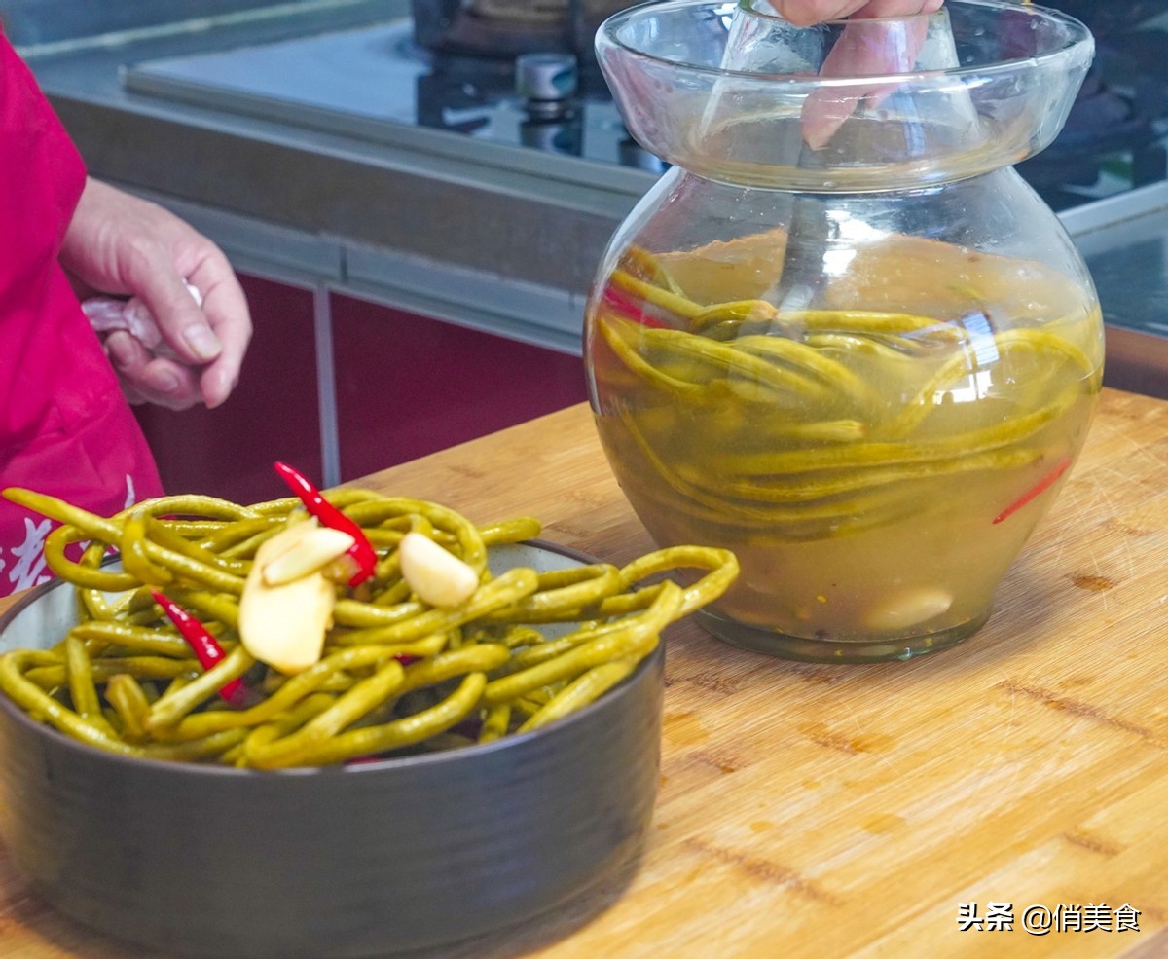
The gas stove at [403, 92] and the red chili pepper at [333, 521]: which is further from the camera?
It would be the gas stove.

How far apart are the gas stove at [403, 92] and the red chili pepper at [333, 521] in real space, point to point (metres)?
Looks like 1.10 meters.

